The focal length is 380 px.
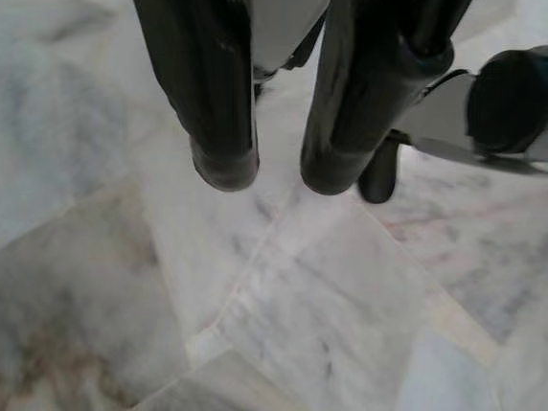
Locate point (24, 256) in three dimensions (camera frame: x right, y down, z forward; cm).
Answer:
(-37.7, 7.7, 57.2)

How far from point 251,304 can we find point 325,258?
0.145 m

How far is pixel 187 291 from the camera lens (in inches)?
24.03

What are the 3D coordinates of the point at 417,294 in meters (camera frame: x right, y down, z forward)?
(0.253, 0.157, 0.668)

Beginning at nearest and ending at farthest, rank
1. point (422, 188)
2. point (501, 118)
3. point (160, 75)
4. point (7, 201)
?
point (160, 75) < point (501, 118) < point (7, 201) < point (422, 188)

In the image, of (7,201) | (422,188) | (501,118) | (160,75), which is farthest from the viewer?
(422,188)

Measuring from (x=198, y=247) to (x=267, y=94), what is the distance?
27.5cm

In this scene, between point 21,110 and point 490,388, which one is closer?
point 21,110

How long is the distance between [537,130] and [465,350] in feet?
1.793

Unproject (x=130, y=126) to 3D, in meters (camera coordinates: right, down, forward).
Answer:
(-0.225, -0.124, 0.597)

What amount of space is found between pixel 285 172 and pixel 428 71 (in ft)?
1.865

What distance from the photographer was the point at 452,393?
2.240 ft

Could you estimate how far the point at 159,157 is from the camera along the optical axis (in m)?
0.603

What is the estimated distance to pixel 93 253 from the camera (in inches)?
23.13

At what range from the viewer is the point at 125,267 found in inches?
23.43

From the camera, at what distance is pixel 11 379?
0.571m

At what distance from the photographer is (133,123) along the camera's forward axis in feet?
1.960

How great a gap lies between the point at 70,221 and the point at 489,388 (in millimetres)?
781

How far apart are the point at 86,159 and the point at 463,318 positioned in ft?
2.283

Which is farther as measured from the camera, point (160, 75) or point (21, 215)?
point (21, 215)

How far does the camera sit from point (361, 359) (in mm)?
657

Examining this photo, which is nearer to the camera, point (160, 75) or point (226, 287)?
point (160, 75)

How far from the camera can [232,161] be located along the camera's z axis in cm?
8.0
